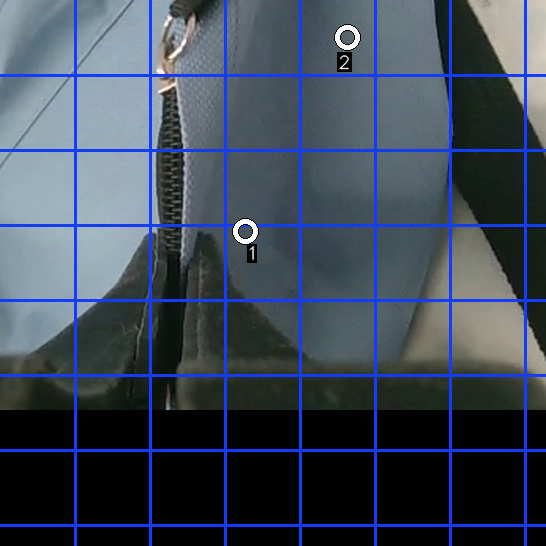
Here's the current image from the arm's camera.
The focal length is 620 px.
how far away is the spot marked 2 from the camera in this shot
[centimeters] 17.0 centimetres.
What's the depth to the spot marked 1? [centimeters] 16.0 centimetres.
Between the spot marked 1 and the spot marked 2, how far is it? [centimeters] 6.0 centimetres.
